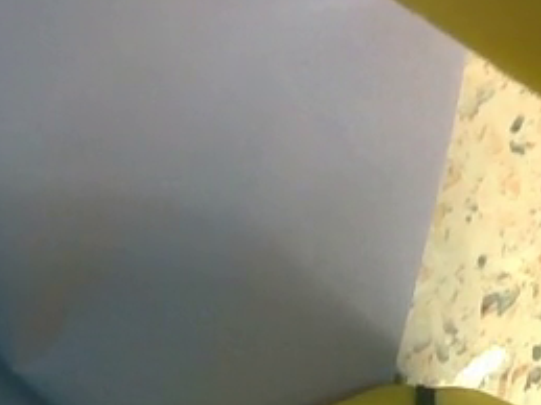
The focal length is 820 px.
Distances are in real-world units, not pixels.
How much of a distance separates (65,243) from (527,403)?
67 mm

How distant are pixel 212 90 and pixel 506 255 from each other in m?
0.045

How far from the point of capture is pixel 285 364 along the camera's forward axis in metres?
0.084

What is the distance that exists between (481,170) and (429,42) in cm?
1.7

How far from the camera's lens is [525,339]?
0.340ft

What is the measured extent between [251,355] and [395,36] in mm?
35

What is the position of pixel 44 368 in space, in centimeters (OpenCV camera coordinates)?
(-1.8, 1.4, 7.2)

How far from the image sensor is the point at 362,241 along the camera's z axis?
3.38 inches

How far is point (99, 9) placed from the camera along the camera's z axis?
0.219ft

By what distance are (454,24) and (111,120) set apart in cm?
2.9

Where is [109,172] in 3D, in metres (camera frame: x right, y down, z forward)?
(-0.013, -0.003, 0.070)

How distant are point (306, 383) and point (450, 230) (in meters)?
0.023

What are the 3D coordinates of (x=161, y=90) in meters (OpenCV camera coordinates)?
(-0.009, -0.010, 0.071)

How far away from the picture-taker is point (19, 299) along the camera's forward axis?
7.0 centimetres

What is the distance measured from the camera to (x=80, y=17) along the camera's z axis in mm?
66

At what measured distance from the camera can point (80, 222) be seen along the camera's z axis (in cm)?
7.0

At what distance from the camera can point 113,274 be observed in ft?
0.240

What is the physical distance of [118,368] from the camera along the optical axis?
0.075 meters
